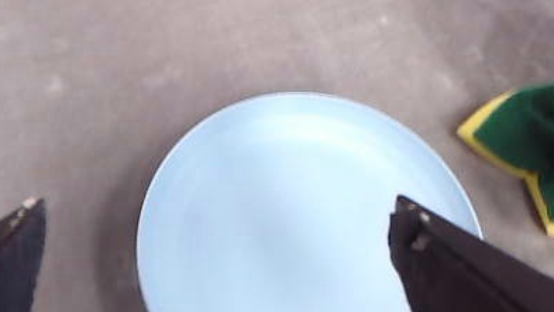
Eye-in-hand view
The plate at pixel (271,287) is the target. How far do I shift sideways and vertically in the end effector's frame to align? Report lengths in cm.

To center the plate at pixel (271,287) on the tool axis, the gripper moves 3.0 centimeters right and 17.0 centimeters down.

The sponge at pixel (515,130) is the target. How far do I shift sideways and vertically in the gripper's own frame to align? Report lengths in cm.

Move the gripper 18.9 centimeters right and 9.7 centimeters down.

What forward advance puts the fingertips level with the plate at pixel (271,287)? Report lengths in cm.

20.8 centimeters along the approach axis.

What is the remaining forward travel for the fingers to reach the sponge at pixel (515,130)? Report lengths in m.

About 0.271 meters along the axis.

